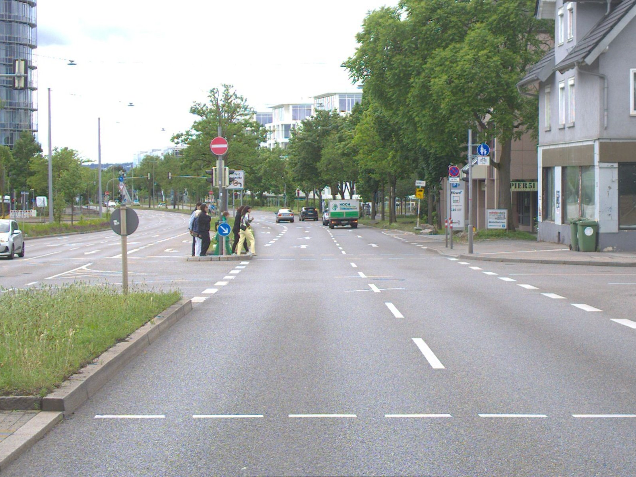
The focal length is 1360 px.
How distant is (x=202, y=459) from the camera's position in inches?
334

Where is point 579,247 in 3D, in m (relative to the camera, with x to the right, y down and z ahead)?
(8.87, 0.30, 46.08)

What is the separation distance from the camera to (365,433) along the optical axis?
30.8 feet

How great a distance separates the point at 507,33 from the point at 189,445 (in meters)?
52.5

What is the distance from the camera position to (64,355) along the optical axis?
11.4 m

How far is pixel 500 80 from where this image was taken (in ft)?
189

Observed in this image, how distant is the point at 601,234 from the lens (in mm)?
43492

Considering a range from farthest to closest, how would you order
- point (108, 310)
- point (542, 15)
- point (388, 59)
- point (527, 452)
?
point (388, 59) → point (542, 15) → point (108, 310) → point (527, 452)

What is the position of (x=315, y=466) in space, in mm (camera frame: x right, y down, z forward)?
(-14, 1364, 8194)

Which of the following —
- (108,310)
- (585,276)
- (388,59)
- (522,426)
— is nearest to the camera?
(522,426)

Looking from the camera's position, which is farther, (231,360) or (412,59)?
(412,59)

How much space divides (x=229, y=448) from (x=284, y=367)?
4.39 m

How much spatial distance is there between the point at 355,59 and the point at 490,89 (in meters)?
8.44

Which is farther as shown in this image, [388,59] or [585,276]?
[388,59]

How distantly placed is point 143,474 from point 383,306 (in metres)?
13.7

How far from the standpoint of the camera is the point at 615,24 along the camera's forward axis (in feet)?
150

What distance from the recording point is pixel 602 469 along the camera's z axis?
823cm

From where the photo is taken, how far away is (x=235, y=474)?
312 inches

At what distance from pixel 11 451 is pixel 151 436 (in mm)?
1203

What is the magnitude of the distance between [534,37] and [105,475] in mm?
53723

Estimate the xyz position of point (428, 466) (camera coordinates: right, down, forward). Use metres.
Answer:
(0.66, 1.36, 8.16)

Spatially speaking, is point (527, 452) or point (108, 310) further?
point (108, 310)

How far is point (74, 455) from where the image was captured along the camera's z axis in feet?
28.2
